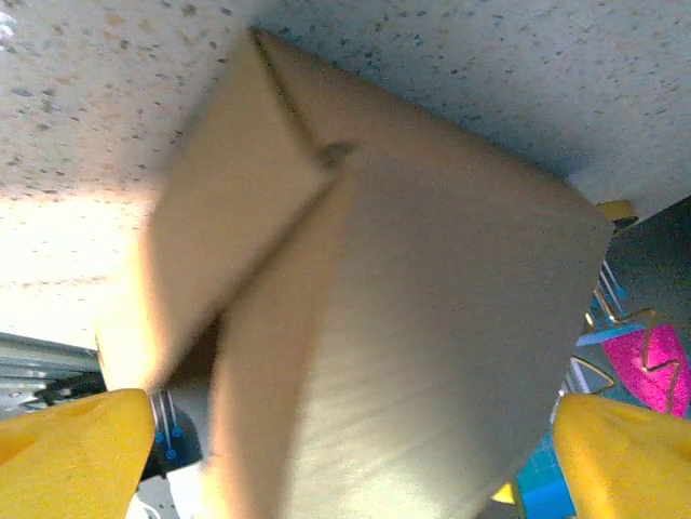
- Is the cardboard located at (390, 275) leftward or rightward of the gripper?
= right
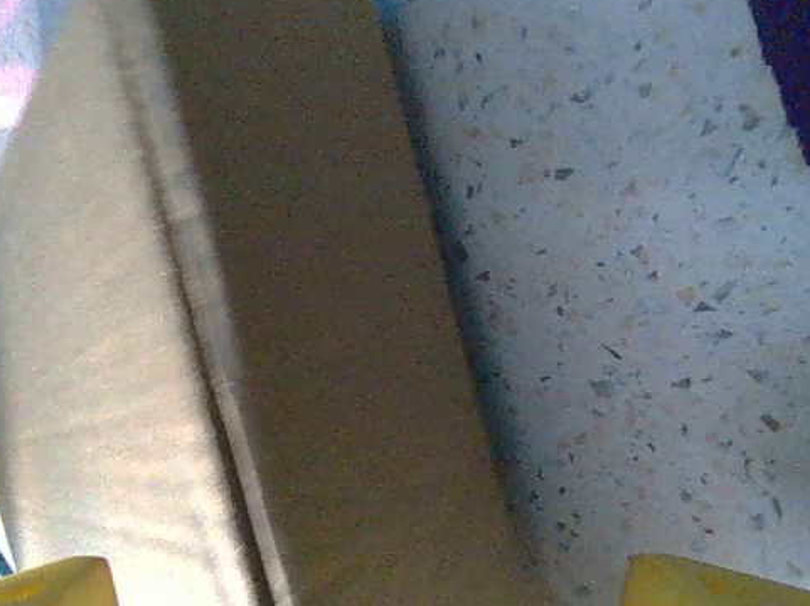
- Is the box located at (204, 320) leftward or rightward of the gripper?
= left
